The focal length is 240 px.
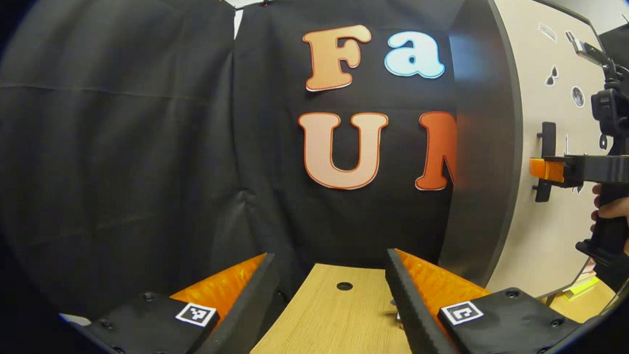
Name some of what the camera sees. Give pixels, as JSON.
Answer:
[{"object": "wooden tabletop", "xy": [331, 344]}, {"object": "handle", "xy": [549, 138]}]

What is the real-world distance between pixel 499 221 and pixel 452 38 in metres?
0.64

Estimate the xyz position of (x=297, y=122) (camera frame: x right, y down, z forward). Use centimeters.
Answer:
(-6.9, -24.1, 89.0)

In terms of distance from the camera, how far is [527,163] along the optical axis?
0.28 meters

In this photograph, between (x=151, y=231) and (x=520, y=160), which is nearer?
(x=520, y=160)

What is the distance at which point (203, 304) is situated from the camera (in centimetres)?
8.9

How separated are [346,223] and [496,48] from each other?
818 millimetres

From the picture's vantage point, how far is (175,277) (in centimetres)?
59.6

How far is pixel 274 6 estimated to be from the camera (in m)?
0.82

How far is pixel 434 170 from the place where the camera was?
0.74 m

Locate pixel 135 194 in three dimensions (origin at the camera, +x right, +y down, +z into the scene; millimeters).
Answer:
(-482, 73, 489)

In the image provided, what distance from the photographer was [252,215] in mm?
929

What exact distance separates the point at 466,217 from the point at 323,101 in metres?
0.67

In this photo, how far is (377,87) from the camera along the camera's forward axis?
780 millimetres

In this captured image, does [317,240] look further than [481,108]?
Yes

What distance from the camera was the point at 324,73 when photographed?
0.82 m

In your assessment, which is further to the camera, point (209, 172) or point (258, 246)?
point (258, 246)

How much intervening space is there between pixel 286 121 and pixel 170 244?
67.3cm
